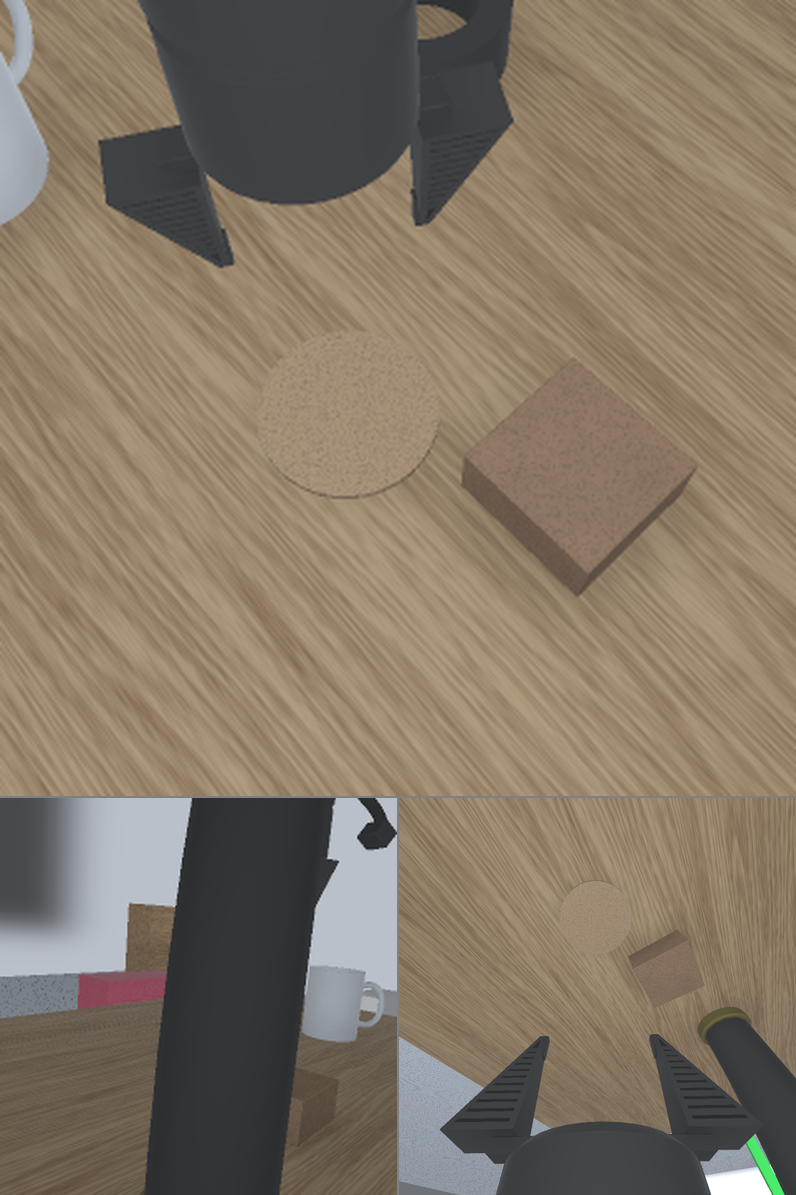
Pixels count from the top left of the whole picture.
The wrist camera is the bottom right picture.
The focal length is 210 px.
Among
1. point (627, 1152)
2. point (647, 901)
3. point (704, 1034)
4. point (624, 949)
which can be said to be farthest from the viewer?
point (704, 1034)

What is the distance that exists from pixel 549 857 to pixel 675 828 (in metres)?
0.141

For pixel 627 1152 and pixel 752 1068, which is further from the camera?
pixel 752 1068

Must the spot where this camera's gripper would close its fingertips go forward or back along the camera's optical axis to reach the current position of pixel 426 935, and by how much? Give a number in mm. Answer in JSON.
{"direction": "forward", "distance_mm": 148}

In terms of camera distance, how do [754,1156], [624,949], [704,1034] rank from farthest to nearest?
[754,1156] → [704,1034] → [624,949]

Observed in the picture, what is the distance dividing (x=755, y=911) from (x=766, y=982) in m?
0.135

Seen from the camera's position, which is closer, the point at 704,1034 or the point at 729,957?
the point at 729,957

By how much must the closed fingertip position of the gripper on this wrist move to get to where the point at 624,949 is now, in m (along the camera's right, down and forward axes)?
(0.039, -0.096, 0.167)

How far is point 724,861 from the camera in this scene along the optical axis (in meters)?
0.241

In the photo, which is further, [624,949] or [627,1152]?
[624,949]

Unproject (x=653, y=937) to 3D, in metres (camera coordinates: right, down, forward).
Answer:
(0.079, -0.084, 0.293)

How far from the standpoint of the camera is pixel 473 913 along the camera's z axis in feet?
0.881

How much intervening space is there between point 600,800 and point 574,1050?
1.269ft

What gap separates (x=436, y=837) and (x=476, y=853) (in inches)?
1.60

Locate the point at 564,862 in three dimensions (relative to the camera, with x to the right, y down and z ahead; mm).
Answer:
(-38, -155, 237)

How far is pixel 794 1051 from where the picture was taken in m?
0.455

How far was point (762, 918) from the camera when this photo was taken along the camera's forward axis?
28.1 centimetres

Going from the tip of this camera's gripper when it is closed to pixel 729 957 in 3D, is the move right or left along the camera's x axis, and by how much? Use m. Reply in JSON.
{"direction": "right", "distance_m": 0.201}

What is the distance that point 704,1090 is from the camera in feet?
0.310

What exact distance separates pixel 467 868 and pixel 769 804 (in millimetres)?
332

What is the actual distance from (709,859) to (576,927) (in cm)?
17.7

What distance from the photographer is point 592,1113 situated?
0.603 meters

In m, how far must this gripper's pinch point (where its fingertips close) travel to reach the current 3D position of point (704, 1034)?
0.323

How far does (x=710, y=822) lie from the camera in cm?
22.0

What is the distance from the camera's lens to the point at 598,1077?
49.6 cm

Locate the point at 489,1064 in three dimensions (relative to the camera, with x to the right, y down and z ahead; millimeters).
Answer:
(-239, 150, 455)

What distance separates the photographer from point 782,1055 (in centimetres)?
46.1
